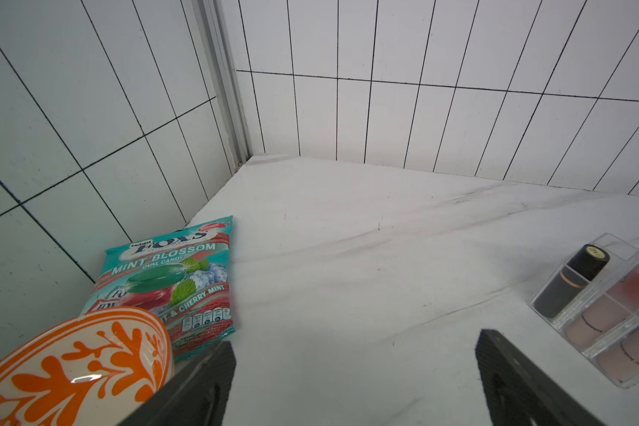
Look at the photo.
Is the organizer located at <605, 301> right of the gripper or left of it?
Measured against the claw, the organizer located at <605, 301> lies right.
Tell me the along-axis distance from the gripper's tips to the organizer located at <605, 301>. Give it in cm.
Moving straight along its axis, the tool tip reaches the level of the organizer located at <605, 301> after 7.9 cm.
